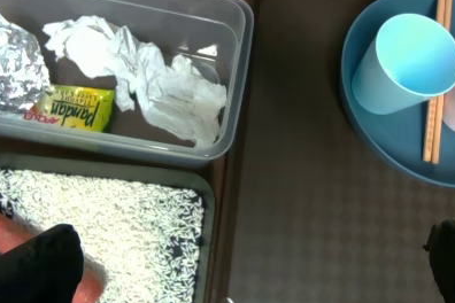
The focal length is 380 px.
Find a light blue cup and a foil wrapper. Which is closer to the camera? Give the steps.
Light blue cup: at (409, 68), depth: about 36.0 cm
Foil wrapper: at (9, 71), depth: about 32.7 cm
Comparison: 32.7 < 36.0
Closer to the camera: foil wrapper
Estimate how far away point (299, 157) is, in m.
0.358
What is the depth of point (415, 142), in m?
0.375
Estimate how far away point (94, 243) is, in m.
0.307
